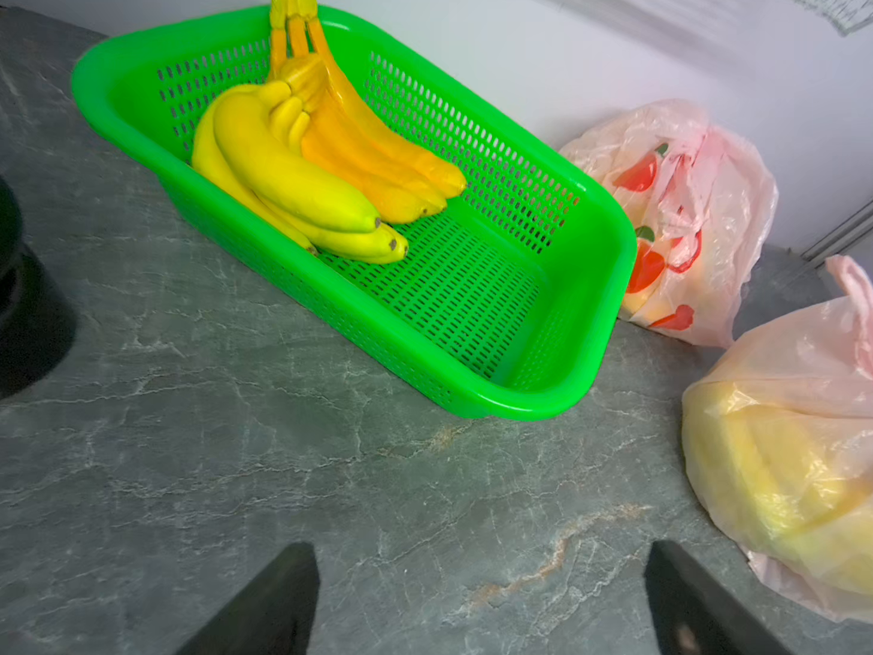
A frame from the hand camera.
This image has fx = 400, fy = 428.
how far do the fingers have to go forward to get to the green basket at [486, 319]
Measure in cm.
28.0 centimeters
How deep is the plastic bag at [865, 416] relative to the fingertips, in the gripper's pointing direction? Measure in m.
0.181 meters
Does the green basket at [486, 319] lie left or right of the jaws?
right
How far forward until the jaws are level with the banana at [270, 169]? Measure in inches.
8.3 inches
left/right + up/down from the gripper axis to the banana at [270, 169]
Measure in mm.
left by 128 millimeters, up by 62 millimeters
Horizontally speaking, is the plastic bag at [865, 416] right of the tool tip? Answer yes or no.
yes
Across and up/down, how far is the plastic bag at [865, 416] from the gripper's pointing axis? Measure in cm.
right by 29.3 centimeters, down by 9.7 centimeters
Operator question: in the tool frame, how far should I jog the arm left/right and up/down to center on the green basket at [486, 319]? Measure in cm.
right by 1.3 centimeters, down by 6.7 centimeters
